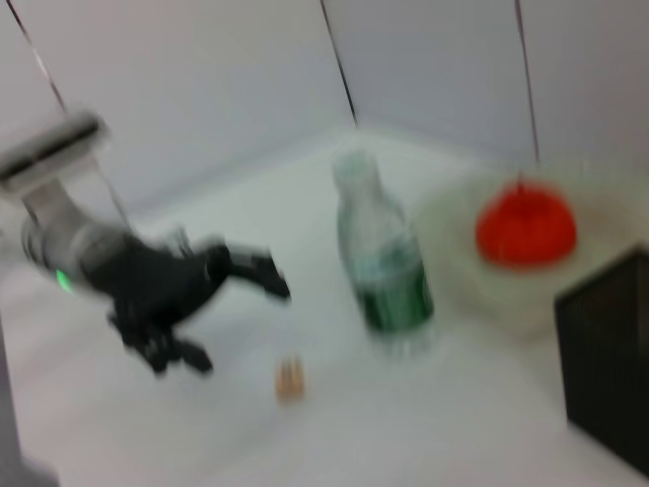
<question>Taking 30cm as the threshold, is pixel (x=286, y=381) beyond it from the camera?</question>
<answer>yes</answer>
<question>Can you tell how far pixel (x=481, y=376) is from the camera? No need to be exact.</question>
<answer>~45cm</answer>
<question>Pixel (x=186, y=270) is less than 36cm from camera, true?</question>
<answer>no</answer>
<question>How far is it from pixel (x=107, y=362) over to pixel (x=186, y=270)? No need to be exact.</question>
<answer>~20cm</answer>
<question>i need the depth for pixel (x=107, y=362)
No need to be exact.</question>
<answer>~60cm</answer>
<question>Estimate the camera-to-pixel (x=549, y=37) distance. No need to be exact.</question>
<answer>~60cm</answer>
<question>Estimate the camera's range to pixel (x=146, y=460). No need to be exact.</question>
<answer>~48cm</answer>
